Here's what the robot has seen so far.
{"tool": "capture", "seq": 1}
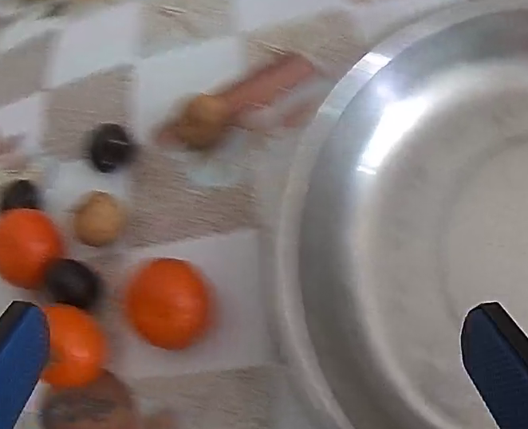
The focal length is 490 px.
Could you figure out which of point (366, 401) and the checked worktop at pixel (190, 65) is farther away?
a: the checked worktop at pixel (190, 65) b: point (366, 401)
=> a
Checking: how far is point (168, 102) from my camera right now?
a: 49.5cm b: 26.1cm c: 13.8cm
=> b
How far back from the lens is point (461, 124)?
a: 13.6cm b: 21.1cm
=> b
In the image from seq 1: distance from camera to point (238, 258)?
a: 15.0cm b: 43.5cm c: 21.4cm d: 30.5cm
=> c
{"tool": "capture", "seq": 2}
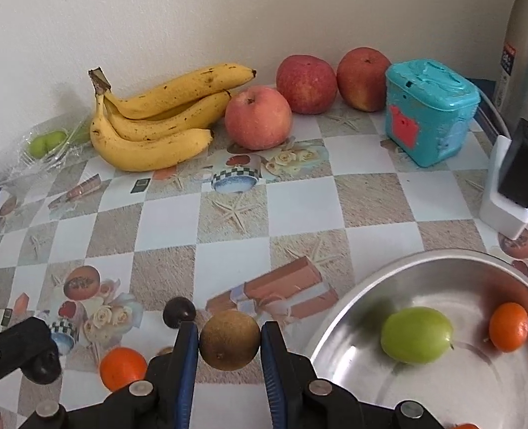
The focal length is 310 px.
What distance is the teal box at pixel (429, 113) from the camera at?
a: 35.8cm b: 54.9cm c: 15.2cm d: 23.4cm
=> d
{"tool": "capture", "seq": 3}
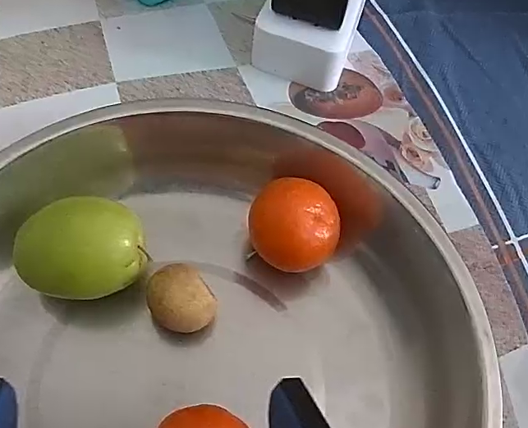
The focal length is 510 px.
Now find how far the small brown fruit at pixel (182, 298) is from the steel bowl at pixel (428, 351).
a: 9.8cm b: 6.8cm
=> a
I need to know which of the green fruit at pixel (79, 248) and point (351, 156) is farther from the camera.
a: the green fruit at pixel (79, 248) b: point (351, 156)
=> b
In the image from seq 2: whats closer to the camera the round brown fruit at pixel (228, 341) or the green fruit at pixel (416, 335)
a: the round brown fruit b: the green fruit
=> a
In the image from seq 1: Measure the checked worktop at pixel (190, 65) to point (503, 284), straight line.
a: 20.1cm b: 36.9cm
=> a
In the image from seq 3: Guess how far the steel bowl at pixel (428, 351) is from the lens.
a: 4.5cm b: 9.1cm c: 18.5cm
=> c
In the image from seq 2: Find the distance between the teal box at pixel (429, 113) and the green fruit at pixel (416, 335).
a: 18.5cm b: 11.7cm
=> a
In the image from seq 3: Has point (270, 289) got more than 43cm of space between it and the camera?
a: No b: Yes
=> a
